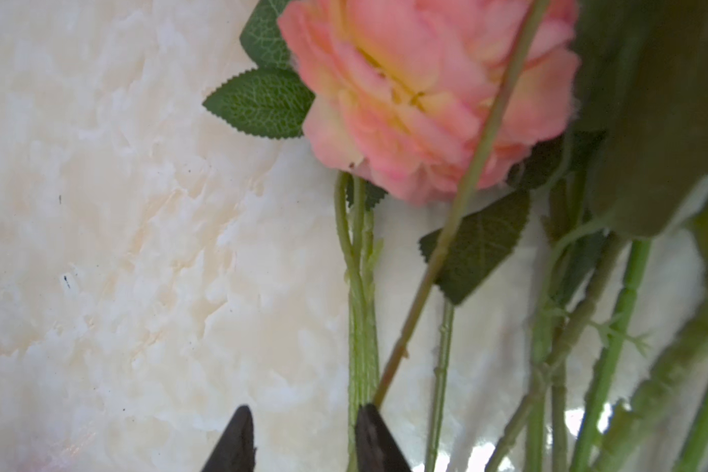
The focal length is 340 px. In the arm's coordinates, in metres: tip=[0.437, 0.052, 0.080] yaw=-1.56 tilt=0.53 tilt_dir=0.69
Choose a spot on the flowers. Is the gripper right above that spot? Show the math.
Flowers: pixel (426, 66)
Spot straight below the gripper: (349, 339)
Offset right in the picture ≈ 0.032 m
Offset up in the picture ≈ 0.084 m
Picture right, in the arm's axes = (cos(yaw), sin(yaw)) = (cos(-1.56), sin(-1.56)) = (0.011, -1.000)
Picture up, in the arm's axes = (-sin(yaw), cos(yaw)) = (1.000, 0.011)
Move = offset right · picture right + offset up · picture up = 0.032 · (0.011, -1.000) + 0.084 · (1.000, 0.011) = (0.084, -0.031) m
New position = tip + move = (0.437, 0.052) + (0.084, -0.031) = (0.521, 0.021) m
Distance to move = √(0.084² + (-0.031)²) = 0.090 m
Lined up (within 0.02 m)? 0.090 ≥ 0.02, so no
